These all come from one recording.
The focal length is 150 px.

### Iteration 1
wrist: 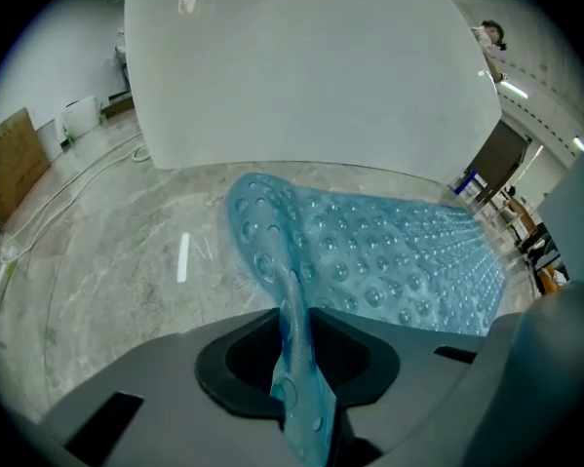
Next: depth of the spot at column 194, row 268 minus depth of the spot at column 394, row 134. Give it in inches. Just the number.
-6.5

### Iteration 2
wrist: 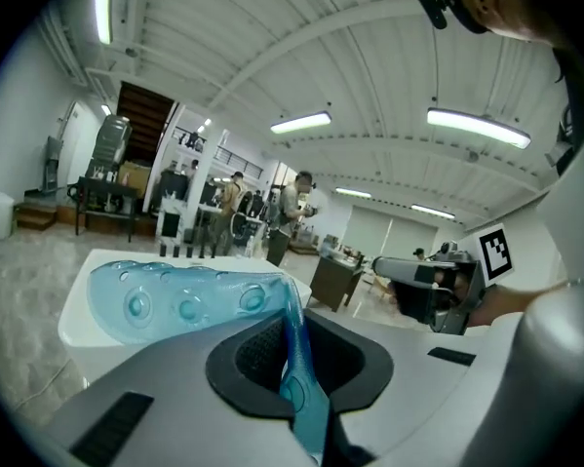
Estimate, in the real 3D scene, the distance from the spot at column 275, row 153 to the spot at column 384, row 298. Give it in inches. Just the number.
192.6
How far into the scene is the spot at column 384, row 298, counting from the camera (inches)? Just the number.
125.0
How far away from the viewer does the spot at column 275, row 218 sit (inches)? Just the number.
71.0
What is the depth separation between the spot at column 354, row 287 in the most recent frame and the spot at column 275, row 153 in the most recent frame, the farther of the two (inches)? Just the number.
65.6
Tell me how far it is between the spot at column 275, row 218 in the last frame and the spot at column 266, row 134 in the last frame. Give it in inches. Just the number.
109.9
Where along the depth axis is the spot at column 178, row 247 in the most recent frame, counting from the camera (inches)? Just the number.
36.6
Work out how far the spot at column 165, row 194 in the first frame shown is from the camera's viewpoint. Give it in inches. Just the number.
8.5
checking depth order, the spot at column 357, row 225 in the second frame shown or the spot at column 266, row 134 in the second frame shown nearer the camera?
spot at column 266, row 134 in the second frame shown
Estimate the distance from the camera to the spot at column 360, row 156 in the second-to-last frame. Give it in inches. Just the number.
14.5
